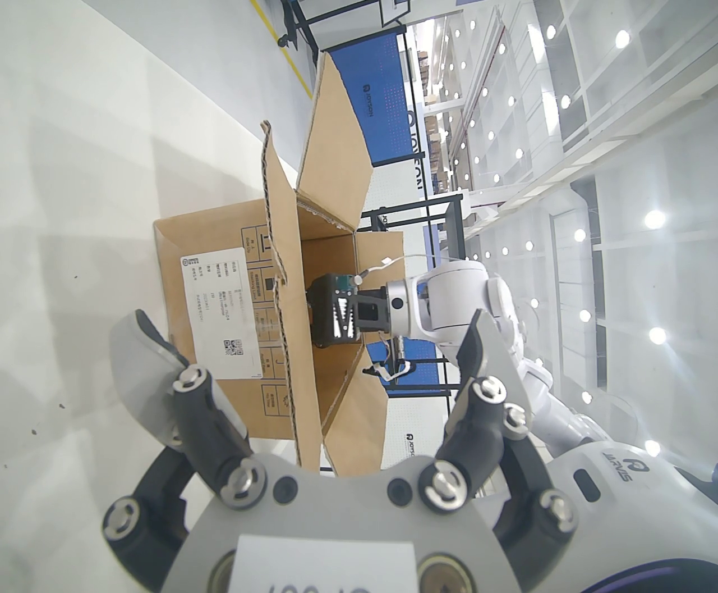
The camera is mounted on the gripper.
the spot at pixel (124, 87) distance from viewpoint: 24.6 centimetres
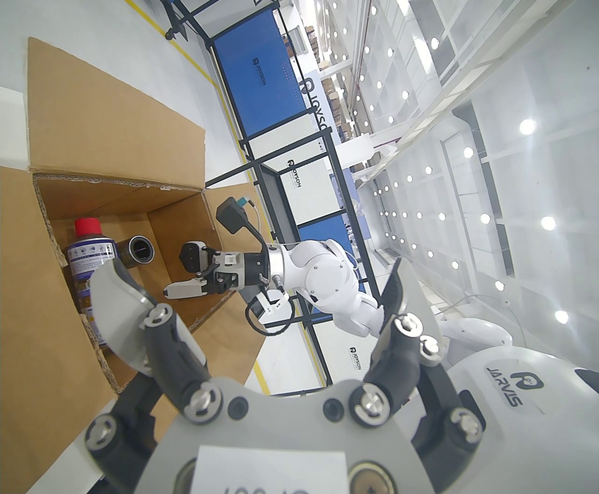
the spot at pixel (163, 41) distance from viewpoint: 194.6 centimetres
